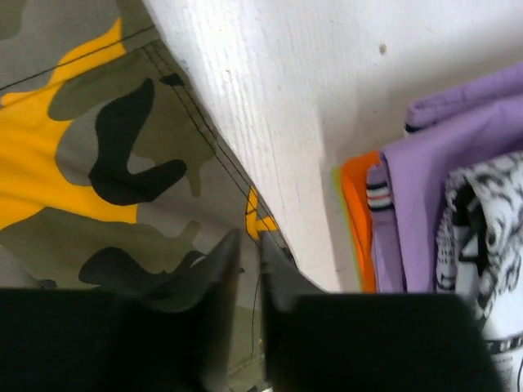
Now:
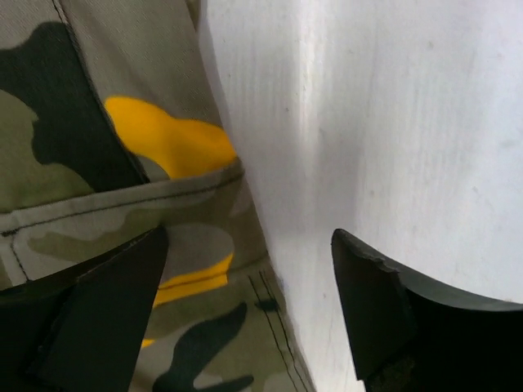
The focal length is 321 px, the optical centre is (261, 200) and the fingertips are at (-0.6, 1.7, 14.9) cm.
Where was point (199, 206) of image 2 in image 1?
out of view
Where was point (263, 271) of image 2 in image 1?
[154, 42]
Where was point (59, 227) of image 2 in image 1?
out of view
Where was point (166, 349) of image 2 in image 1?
[87, 131]
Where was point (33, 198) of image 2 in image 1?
out of view
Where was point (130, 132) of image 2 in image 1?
out of view
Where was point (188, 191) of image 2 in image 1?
out of view
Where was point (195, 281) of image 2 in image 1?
[93, 52]
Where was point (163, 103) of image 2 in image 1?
out of view
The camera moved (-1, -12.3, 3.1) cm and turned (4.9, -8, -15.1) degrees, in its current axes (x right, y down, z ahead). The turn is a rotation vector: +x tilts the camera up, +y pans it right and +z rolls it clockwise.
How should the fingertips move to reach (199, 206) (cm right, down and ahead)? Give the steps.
Same point in image 1: out of view, so can't triangulate
Depth by eye ≈ 14.6 cm
Right of the camera = (x - centre x) × depth / focal length = (199 - 261) × 14.6 / 321 = -2.8 cm
Down from the camera = (y - centre y) × depth / focal length = (206 - 200) × 14.6 / 321 = 0.3 cm
Offset = (right, down, depth) - fingertips = (-2.8, 0.3, 14.6) - (-0.6, 1.7, 14.9) = (-2.2, -1.4, -0.3) cm
If I closed now, would that point be between the fingertips? maybe
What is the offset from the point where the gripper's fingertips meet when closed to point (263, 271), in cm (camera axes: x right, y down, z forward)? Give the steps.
Same point in image 1: (154, 42)
Lens distortion: small
With the camera's turn undone = (154, 42) rotated by (-4.9, 8, 15.1) degrees = (242, 63)
Parallax in y = 63 - 271 = -208 px
Pixels from centre = 63 - 200 = -137 px
Depth = (focal length × move down - pixels from centre × move ahead) / parallax = (321 × (-12.3) - (-137) × 3.1) / (-208) = (-3948.3 - (-424.7)) / (-208) = -3523.6 / (-208) = 16.9 cm
Right of the camera = (x - centre x) × depth / focal length = (263 - 261) × 16.9 / 321 = 0.1 cm
Down from the camera = (y - centre y) × depth / focal length = (271 - 200) × 16.9 / 321 = 3.7 cm
Offset = (right, down, depth) - fingertips = (0.1, 3.7, 16.9) - (-0.6, 1.7, 14.9) = (0.7, 2.0, 2.0) cm
If I closed now, would that point be between the fingertips? no
